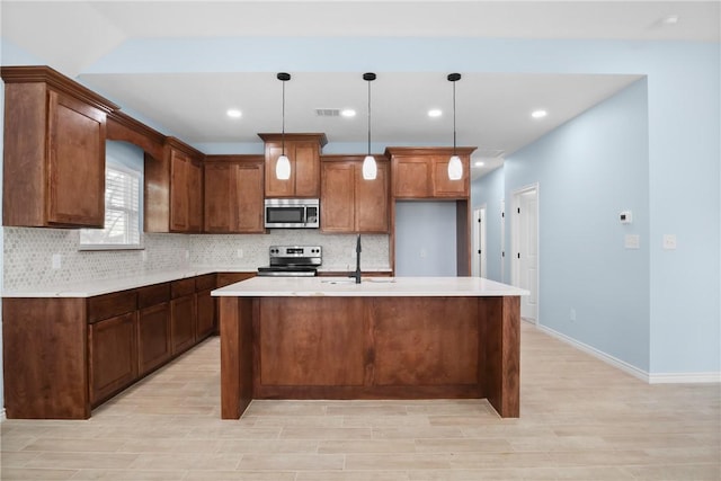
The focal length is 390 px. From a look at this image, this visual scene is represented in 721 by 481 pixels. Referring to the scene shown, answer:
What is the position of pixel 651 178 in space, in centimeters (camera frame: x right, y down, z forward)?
(250, -53, 336)

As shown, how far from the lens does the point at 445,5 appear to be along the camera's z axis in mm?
2865

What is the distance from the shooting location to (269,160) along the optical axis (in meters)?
5.12

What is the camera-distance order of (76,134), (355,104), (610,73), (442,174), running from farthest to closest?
(442,174) → (355,104) → (610,73) → (76,134)

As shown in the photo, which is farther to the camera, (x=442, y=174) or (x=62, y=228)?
(x=442, y=174)

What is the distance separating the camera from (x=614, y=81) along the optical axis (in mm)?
3486

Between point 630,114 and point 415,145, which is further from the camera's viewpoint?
point 415,145

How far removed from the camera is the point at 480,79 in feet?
11.2

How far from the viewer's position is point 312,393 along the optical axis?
118 inches

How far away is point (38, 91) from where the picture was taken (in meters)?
2.57

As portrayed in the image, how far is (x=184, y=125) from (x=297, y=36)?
223 cm

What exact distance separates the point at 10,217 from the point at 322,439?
2490mm

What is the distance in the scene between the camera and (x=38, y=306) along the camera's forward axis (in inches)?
103

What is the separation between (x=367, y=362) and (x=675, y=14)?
3.51 m

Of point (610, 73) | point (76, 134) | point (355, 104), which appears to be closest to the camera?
point (76, 134)

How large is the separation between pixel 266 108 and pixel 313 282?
206 centimetres

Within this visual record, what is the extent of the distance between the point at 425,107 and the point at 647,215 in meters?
2.28

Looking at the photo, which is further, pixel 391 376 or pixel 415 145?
pixel 415 145

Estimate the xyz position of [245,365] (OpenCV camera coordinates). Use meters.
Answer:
(-0.83, 0.90, 2.81)

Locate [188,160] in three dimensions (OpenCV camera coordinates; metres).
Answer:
(-2.15, -1.00, 4.90)

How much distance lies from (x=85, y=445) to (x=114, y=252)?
2.06 metres

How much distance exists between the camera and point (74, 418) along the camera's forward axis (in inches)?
104

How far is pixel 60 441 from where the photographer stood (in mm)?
2395
